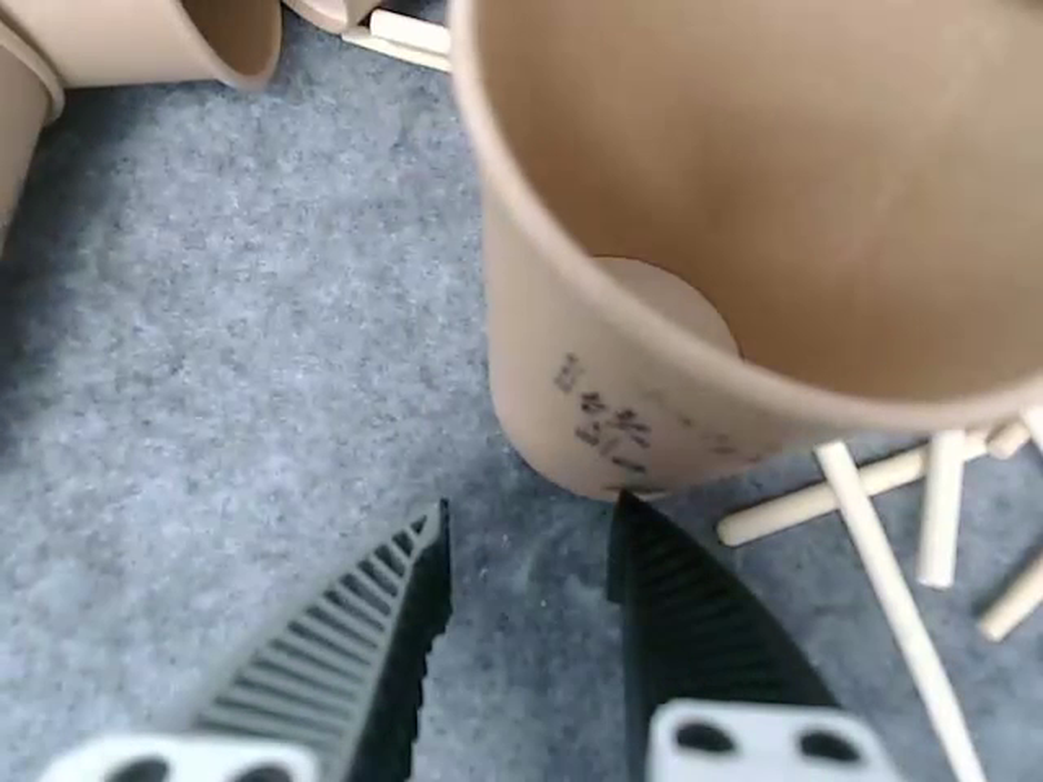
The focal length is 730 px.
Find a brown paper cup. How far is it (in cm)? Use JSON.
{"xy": [100, 41], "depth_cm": 12.7}
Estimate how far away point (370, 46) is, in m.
0.158
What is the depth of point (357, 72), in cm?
15.8
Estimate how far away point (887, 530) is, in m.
0.136
